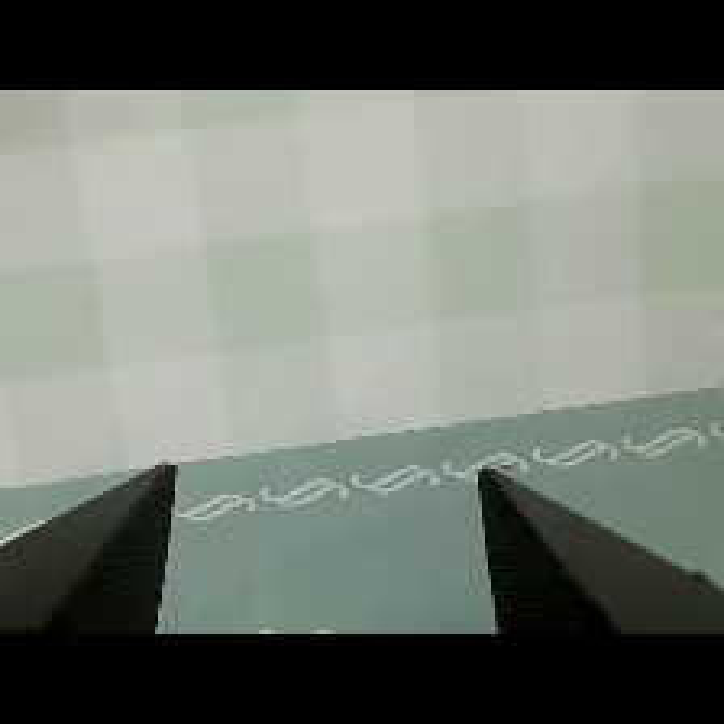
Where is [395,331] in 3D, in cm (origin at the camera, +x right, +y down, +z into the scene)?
(2.1, -1.5, 28.0)

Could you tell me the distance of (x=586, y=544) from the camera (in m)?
0.092

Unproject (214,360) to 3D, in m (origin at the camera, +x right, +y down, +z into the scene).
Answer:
(-0.044, -0.005, 0.278)

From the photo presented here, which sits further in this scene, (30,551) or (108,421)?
(108,421)

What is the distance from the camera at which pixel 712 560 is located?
0.303 metres

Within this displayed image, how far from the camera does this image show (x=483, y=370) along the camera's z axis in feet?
0.932

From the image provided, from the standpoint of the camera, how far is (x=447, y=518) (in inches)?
11.55

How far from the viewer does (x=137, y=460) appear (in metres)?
0.283

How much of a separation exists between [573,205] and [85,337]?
17.9 cm

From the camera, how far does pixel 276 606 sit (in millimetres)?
296

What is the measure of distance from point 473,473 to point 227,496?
0.092m

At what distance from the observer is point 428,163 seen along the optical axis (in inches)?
10.61

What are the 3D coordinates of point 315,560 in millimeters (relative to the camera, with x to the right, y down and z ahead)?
(-8, 71, 294)

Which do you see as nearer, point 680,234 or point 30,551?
point 30,551

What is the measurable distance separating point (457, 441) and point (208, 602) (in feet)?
0.368

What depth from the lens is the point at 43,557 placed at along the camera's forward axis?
0.284 ft

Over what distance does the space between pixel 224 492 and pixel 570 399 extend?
0.435ft

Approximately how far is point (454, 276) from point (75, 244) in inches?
5.21

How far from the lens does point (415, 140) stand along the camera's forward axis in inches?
10.54

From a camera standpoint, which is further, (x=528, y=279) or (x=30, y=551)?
(x=528, y=279)

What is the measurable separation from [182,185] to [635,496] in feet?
0.665
